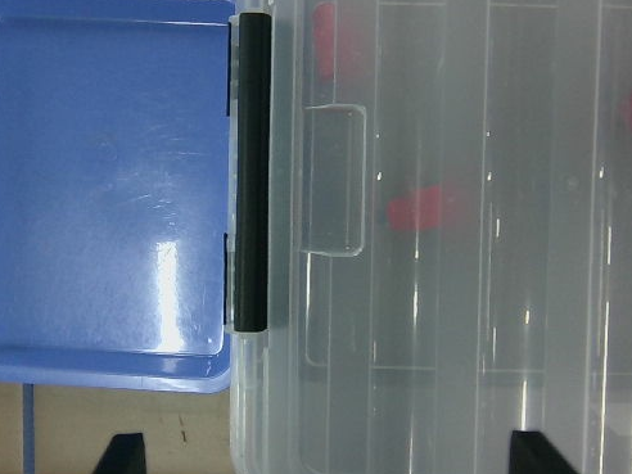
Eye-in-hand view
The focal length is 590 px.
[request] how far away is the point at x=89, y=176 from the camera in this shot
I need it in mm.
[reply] 499
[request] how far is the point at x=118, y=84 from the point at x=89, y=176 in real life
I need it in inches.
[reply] 3.3
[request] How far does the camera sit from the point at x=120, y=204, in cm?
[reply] 50.1
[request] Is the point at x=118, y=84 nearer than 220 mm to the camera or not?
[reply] Nope
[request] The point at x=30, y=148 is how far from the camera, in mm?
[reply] 496
